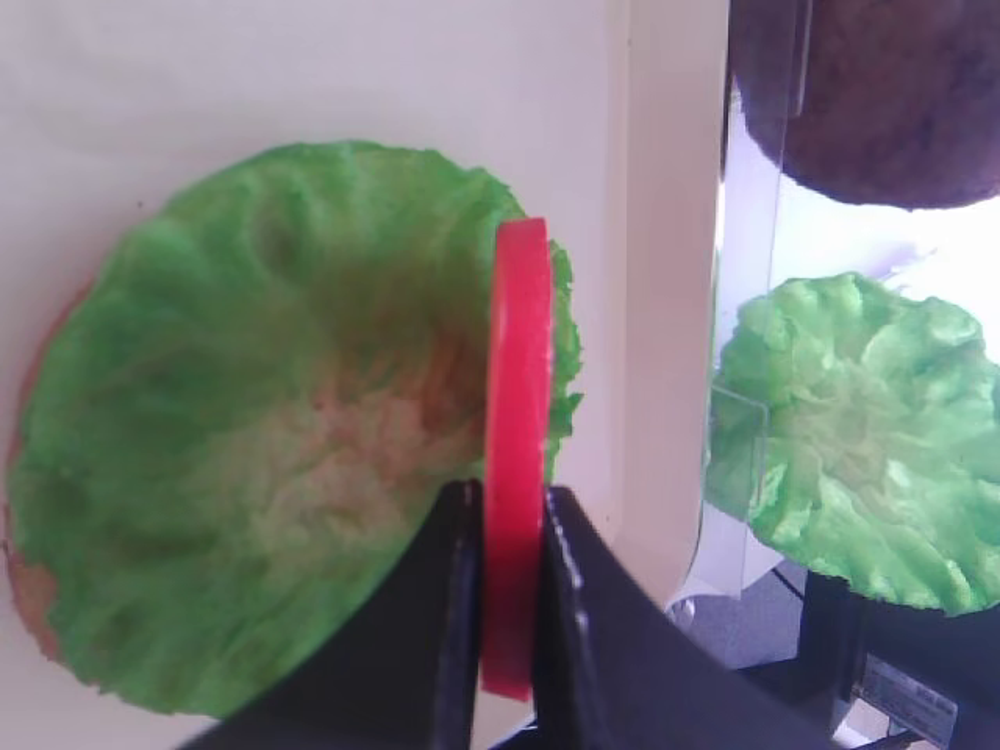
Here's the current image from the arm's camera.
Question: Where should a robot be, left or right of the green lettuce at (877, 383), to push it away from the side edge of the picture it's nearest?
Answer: Right.

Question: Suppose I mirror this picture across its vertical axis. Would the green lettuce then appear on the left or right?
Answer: Left.

